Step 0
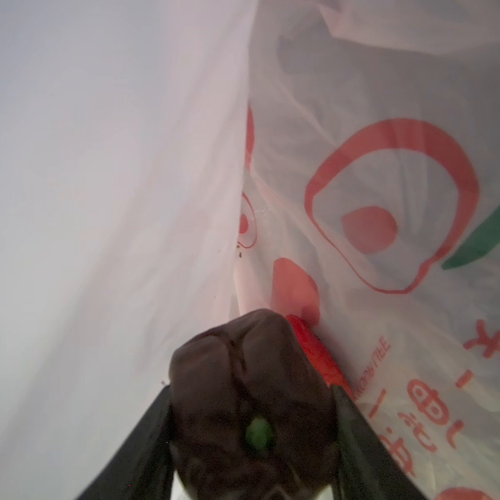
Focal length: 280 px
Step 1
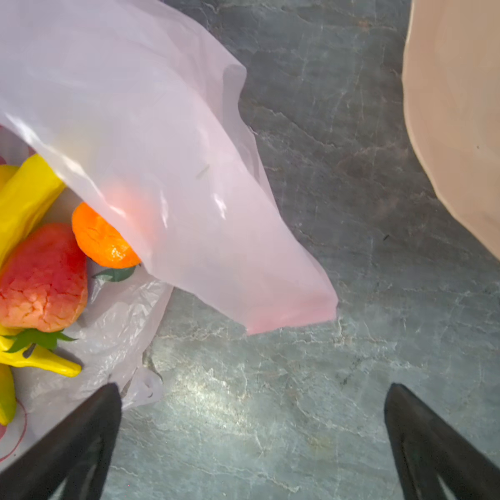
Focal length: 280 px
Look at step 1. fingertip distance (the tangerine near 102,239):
15.1 cm.
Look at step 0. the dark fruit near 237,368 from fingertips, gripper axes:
Left: 0.4 cm / up: 2.8 cm / back: 1.1 cm.
